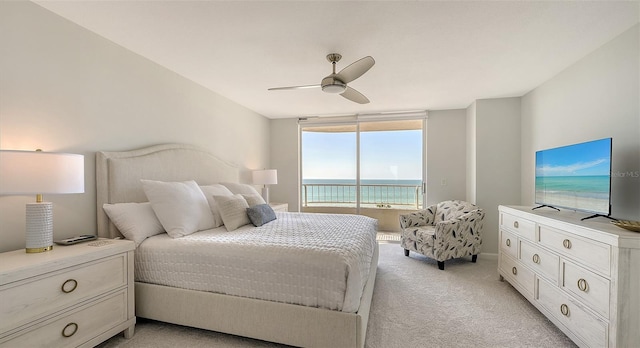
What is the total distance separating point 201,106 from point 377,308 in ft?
10.2

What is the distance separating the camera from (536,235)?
2.36m

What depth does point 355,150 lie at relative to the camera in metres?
5.30

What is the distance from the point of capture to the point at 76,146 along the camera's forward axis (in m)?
2.09

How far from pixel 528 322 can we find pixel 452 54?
2407mm

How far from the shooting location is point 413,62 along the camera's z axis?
2666 mm

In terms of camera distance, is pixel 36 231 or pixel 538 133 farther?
pixel 538 133

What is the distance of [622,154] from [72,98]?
4.33 meters

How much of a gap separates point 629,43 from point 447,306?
2.56m

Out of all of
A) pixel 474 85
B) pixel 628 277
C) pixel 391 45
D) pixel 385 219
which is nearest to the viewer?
pixel 628 277

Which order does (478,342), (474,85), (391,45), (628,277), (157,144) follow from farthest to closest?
1. (474,85)
2. (157,144)
3. (391,45)
4. (478,342)
5. (628,277)

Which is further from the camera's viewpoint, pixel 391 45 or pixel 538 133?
pixel 538 133

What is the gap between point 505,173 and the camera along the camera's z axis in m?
3.91

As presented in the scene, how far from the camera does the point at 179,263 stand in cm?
200

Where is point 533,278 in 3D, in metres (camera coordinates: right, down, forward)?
(1.88, 0.92, 2.36)

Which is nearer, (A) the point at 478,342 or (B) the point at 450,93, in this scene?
(A) the point at 478,342

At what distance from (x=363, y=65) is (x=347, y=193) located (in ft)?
13.3

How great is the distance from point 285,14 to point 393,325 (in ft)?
8.23

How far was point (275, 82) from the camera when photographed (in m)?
3.24

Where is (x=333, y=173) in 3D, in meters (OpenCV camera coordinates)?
(0.28, -0.01, 5.50)

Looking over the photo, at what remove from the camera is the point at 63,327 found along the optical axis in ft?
5.12

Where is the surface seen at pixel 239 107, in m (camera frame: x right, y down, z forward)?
(-1.30, -1.07, 4.32)

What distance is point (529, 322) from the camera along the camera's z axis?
7.29ft
